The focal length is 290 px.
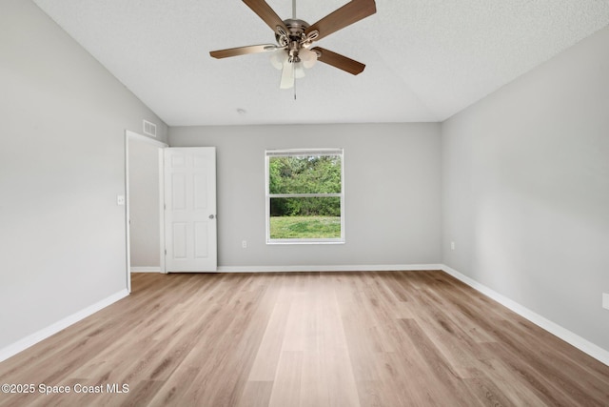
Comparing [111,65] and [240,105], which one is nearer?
[111,65]

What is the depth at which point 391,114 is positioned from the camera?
4.45 meters

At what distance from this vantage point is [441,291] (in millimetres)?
3645

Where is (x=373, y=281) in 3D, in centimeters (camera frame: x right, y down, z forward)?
(97, 110, 410)

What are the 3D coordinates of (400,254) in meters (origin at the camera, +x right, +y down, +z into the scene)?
(1.55, 0.82, 4.71)

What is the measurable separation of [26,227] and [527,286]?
4573 mm

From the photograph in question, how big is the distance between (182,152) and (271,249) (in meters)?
2.11

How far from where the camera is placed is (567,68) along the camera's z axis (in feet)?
7.80

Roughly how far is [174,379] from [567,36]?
381 centimetres

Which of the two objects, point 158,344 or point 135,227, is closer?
point 158,344

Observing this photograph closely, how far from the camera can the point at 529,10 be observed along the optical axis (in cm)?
215

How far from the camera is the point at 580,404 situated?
1.65 metres

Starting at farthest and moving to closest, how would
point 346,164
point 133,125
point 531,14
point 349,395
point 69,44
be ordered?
point 346,164
point 133,125
point 69,44
point 531,14
point 349,395

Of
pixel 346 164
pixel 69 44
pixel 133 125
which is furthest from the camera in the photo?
pixel 346 164

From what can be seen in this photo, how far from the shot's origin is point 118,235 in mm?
3553

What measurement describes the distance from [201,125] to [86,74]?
1815 millimetres

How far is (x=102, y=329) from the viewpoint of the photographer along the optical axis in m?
2.70

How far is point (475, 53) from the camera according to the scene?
2777 mm

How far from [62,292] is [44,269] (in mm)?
309

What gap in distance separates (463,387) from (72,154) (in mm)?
3830

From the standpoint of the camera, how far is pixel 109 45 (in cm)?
302

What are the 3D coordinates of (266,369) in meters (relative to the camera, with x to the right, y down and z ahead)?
(-0.26, 1.14, 2.00)

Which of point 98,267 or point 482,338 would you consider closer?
point 482,338
